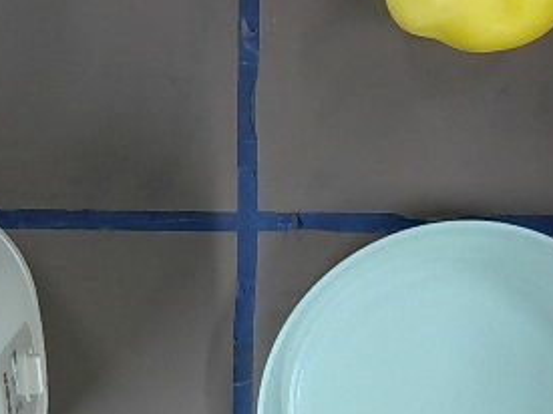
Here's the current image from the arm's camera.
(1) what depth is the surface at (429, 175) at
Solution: 47.3 cm
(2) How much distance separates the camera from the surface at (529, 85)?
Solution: 47.0 cm
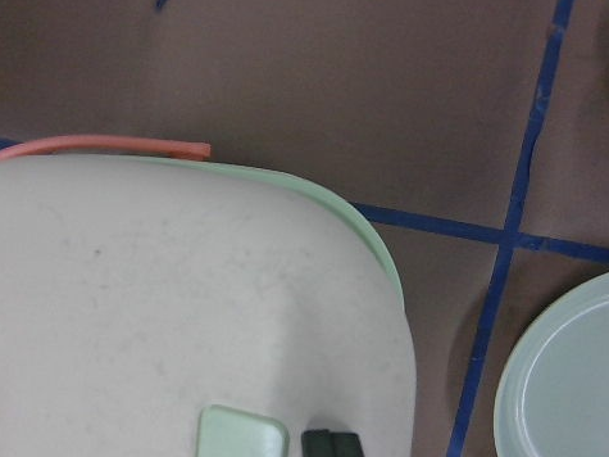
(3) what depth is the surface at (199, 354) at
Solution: 19.3 cm
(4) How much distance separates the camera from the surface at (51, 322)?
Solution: 20.7 cm
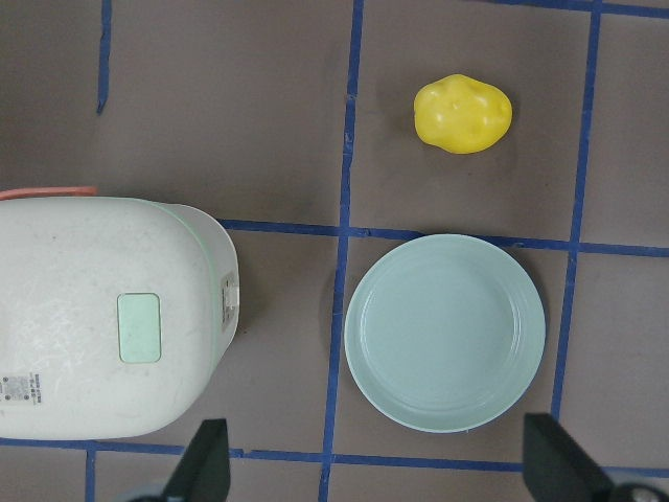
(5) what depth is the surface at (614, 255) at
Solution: 50.4 cm
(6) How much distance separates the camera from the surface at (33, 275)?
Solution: 30.2 cm
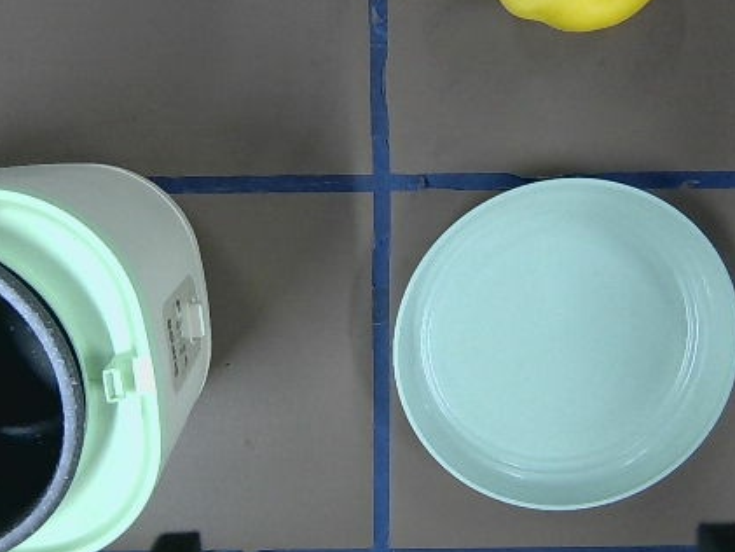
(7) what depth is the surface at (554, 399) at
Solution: 48.9 cm
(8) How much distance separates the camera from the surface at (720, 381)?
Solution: 47.5 cm
